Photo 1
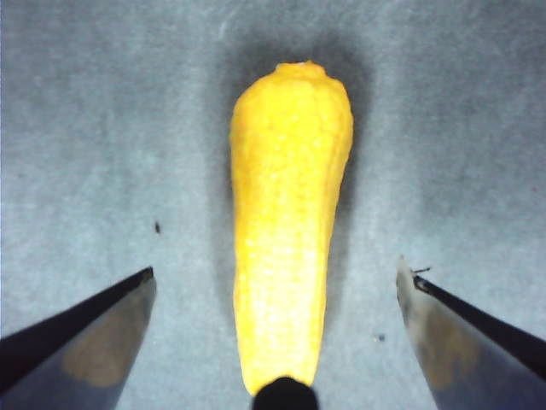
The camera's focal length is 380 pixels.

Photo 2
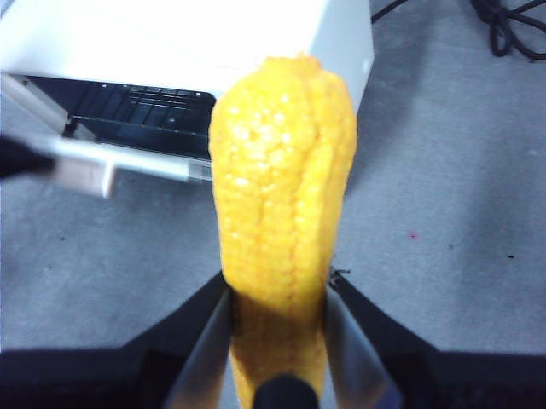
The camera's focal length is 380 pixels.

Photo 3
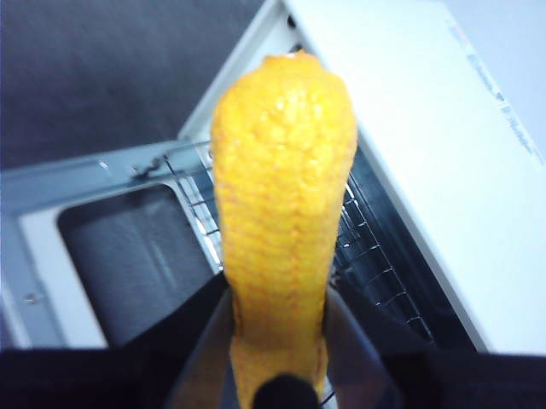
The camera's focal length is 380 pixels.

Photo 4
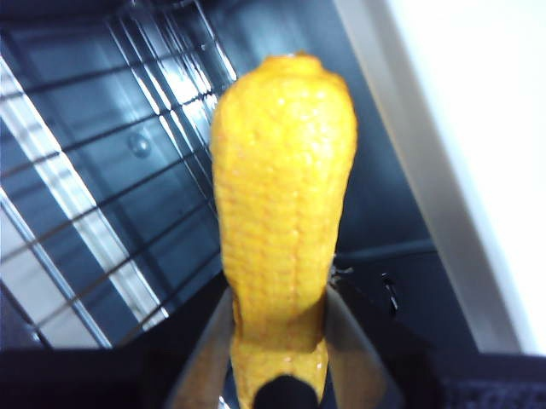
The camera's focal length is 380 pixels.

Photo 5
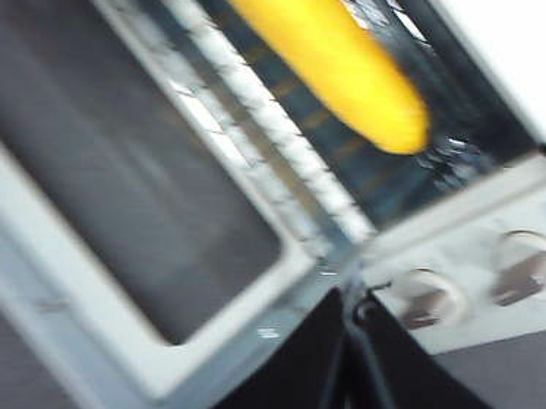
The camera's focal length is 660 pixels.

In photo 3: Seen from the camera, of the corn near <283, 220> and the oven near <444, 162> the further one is the oven.
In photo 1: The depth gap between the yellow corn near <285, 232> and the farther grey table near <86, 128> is thirty-seven millimetres.
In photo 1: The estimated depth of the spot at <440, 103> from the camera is one hundred fifty-five millimetres.
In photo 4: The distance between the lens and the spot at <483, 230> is one hundred eleven millimetres.
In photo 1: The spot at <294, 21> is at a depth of one hundred fifty-five millimetres.
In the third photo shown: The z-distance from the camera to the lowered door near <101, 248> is two hundred ninety-seven millimetres.
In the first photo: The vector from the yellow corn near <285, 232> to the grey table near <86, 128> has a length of one hundred eight millimetres.
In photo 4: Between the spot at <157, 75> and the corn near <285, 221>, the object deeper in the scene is the spot at <157, 75>.
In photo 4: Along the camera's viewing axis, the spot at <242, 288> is one hundred seven millimetres out.
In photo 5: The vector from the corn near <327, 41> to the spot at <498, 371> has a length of two hundred seventy-two millimetres.
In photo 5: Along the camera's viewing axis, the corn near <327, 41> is three hundred twenty-six millimetres out.
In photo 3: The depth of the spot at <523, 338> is two hundred four millimetres.
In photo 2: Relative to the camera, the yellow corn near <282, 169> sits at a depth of ninety-two millimetres.
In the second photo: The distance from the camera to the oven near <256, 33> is three hundred one millimetres.
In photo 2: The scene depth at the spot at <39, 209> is five hundred seventy-three millimetres.
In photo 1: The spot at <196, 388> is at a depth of two hundred six millimetres.
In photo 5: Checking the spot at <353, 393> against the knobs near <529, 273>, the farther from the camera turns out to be the knobs near <529, 273>.
